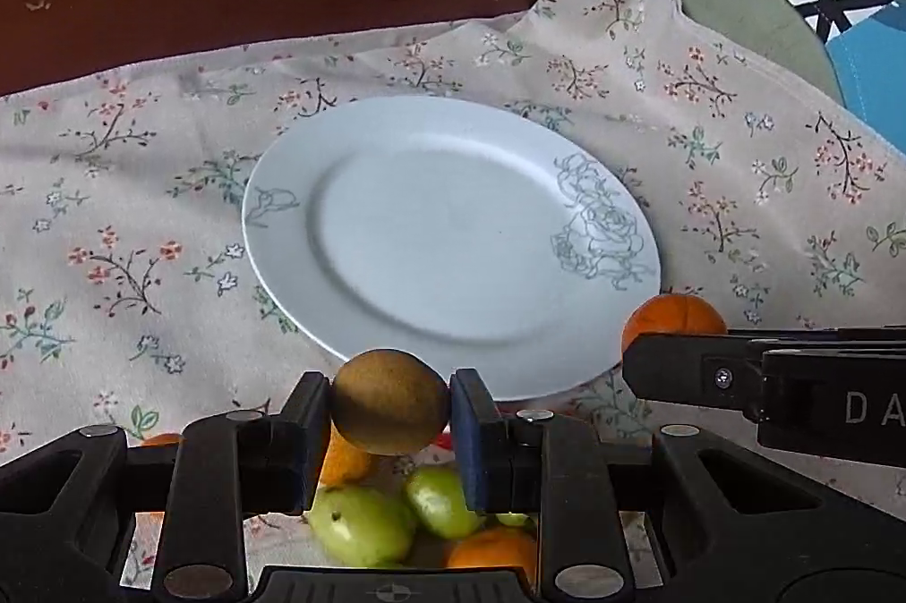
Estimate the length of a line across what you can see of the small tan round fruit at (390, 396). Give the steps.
Physical size: about 2.4 cm
Edge pixels: (390, 350), (390, 455)
Apparent size = 455 - 350 = 105 px
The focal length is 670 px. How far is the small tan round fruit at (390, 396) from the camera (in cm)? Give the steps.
Distance from the camera = focal length * physical size / apparent size = 670 * 2.4 / 105 = 15.3 cm
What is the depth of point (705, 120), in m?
0.412
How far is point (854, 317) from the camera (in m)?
0.318
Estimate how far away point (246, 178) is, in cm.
34.0
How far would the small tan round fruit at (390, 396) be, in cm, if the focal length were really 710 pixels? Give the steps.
Distance from the camera = focal length * physical size / apparent size = 710 * 2.4 / 105 = 16.2 cm
